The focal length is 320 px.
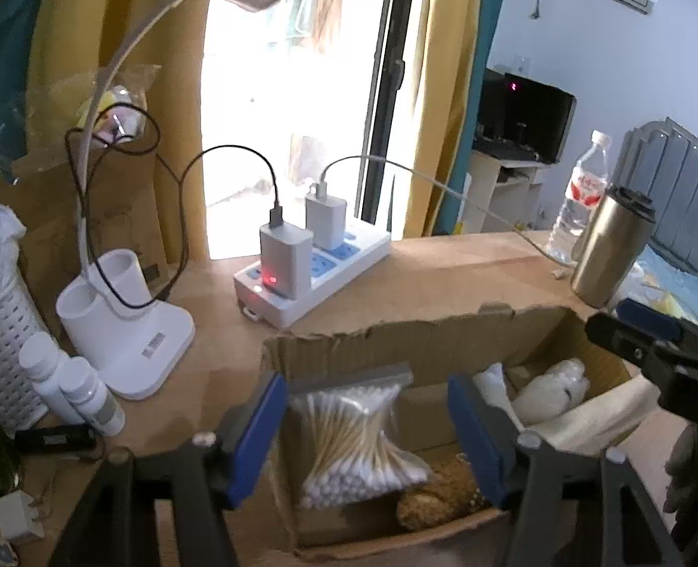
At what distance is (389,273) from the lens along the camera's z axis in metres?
0.366

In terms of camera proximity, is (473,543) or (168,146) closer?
(473,543)

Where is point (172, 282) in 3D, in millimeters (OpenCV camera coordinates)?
(-189, -3, 299)

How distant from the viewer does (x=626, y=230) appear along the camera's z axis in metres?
0.269

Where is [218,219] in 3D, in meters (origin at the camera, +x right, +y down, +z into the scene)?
(-0.783, -0.388, 1.753)

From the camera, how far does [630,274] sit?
0.357 metres

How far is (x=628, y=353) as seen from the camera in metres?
0.110

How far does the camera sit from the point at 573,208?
1.265 ft

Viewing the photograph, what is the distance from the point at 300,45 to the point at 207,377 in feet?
5.053

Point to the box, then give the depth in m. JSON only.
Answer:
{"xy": [417, 338], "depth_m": 0.203}

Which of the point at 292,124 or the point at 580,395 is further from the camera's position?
the point at 292,124

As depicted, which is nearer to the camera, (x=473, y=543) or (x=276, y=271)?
(x=473, y=543)

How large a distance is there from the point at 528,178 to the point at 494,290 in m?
1.379

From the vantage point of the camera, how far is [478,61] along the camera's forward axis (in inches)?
30.93

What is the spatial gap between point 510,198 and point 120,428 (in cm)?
162.3

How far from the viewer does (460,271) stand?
382 millimetres

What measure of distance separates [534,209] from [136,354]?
2.181 meters

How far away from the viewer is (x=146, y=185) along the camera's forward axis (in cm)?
24.3
